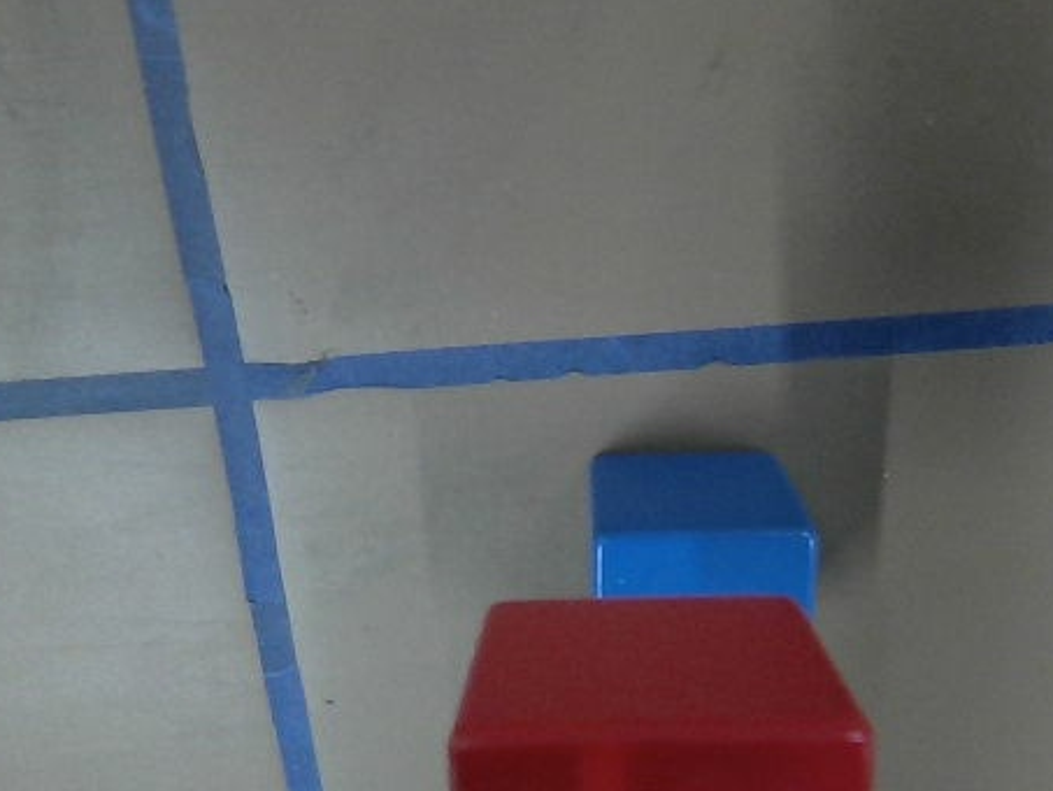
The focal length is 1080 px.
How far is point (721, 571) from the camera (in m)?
0.236
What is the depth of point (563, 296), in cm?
26.3
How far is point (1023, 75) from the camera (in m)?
0.245
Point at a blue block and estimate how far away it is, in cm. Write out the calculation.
Location: (691, 526)
Opposite edges: (593, 533), (814, 533)
Apparent size = 814 - 593 = 221 px
True size ≈ 4.8 cm
Depth = focal length * true size / apparent size = 1080 * 4.8 / 221 = 23.5 cm
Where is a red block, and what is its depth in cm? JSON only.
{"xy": [661, 759], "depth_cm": 13.1}
